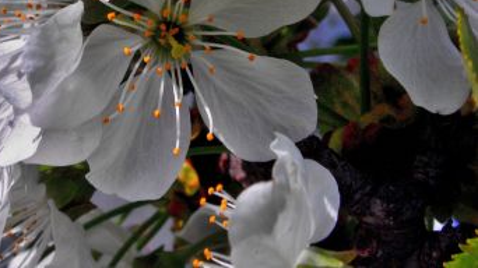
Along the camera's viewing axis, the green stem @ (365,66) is 19 centimeters out.
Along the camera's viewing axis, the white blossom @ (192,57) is 19 centimeters out.
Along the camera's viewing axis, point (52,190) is 20 centimeters out.
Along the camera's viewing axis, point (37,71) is 17 centimeters out.
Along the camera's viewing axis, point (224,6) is 18 centimeters out.
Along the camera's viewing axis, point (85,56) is 18 centimeters out.
